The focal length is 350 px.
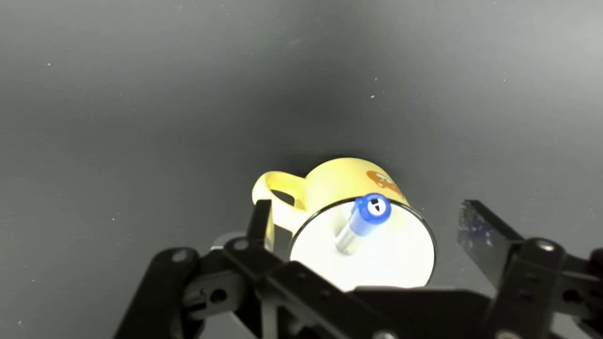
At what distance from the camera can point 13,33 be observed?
242 millimetres

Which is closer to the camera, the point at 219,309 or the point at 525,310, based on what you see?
the point at 525,310

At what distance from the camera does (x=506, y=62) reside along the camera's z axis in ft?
0.838

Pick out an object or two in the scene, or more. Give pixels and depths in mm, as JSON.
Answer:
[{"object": "blue marker", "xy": [372, 212], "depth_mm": 179}]

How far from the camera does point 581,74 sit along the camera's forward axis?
0.852 ft

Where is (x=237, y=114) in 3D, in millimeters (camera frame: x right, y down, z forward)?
(-51, -44, 267)

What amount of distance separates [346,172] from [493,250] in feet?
0.417

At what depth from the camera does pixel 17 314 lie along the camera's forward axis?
34.2cm

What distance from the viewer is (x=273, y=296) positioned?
0.296 ft

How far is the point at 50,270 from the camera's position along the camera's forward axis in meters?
0.322

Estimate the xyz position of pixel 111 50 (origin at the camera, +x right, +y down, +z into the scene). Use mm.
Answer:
(-137, -87, 247)

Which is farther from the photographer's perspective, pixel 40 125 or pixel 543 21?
pixel 40 125

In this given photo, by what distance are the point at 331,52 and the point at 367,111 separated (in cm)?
5.3

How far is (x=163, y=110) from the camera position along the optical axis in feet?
0.869

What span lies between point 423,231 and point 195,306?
14.6cm

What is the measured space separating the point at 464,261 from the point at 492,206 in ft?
0.195

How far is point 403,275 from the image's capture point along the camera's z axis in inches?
8.74
